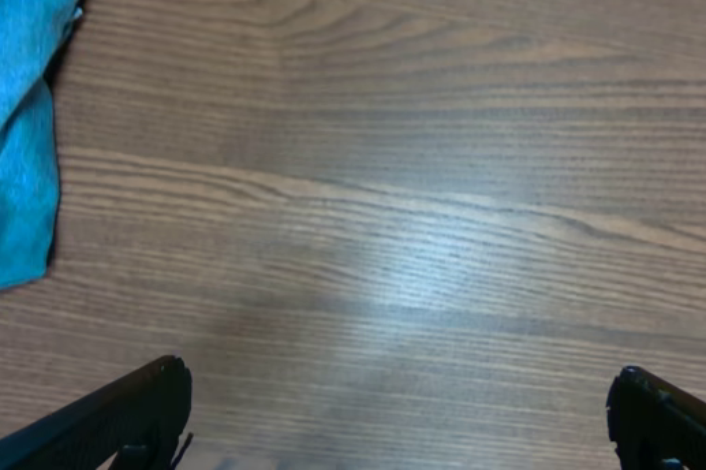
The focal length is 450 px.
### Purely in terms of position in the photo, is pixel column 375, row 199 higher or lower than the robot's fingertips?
higher

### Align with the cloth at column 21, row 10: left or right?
left

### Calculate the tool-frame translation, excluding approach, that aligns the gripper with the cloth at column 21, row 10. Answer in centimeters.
left: 20.0 centimeters, up: 7.2 centimeters

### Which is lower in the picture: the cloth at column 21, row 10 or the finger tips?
the finger tips

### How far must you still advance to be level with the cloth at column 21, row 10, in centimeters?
18.5 centimeters

